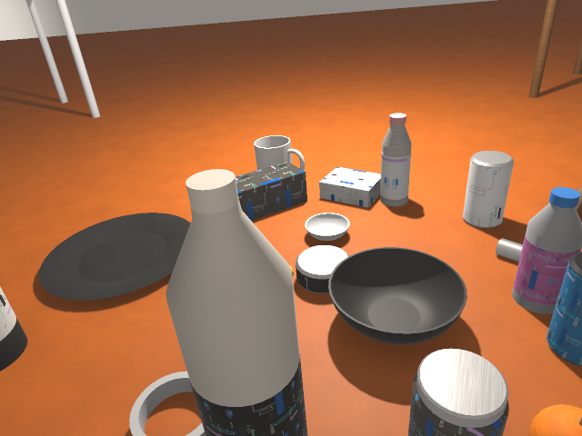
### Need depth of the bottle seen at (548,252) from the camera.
approx. 522 mm

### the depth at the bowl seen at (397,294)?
approx. 612 mm

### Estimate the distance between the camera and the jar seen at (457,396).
approx. 363 mm

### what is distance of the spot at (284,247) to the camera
approx. 749 mm

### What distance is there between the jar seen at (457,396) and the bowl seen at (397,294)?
approx. 253 mm

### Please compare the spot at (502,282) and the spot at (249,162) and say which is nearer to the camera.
the spot at (502,282)

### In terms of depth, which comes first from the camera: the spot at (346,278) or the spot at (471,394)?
the spot at (471,394)

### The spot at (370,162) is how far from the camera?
approx. 1043 mm

